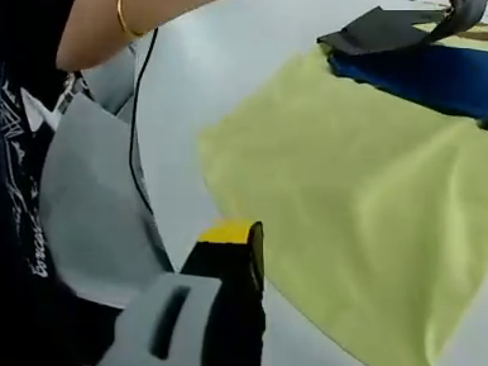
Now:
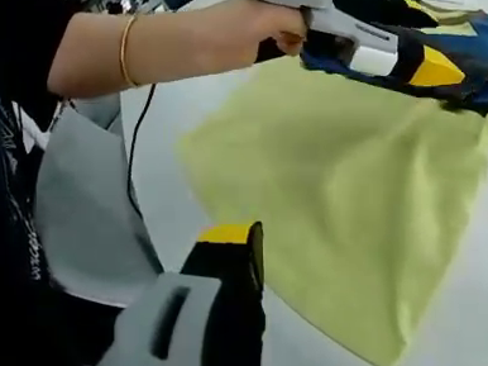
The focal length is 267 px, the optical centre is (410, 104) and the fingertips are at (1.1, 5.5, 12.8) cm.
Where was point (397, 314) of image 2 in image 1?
[423, 337]
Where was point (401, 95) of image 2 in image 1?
[433, 112]
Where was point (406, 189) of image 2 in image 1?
[437, 209]
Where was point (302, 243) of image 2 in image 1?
[328, 259]
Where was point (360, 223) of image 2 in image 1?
[389, 242]
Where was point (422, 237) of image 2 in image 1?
[453, 260]
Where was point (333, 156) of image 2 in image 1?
[361, 170]
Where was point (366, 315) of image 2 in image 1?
[391, 336]
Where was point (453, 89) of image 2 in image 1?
[485, 109]
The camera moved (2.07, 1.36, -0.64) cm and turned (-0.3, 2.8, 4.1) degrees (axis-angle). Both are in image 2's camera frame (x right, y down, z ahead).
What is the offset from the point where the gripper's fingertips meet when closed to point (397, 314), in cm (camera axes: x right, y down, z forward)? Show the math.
Match in image 1: (423, 337)
Lens distortion: too large to triangulate
Depth by eye ≈ 13.3 cm
Right of the camera ≈ -0.8 cm
Down from the camera ≈ 13.5 cm
Offset = (right, down, depth) - fingertips = (-0.8, 13.5, 13.3) - (1.1, 5.5, 12.8) = (-1.9, 8.0, 0.5) cm
Between the fingers? no
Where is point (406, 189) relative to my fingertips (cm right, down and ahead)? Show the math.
Match in image 1: (437, 209)
Lens distortion: too large to triangulate
Depth by eye ≈ 20.0 cm
Right of the camera ≈ -0.3 cm
Down from the camera ≈ 6.6 cm
Offset = (right, down, depth) - fingertips = (-0.3, 6.6, 20.0) - (1.1, 5.5, 12.8) = (-1.4, 1.1, 7.2) cm
Between the fingers? no
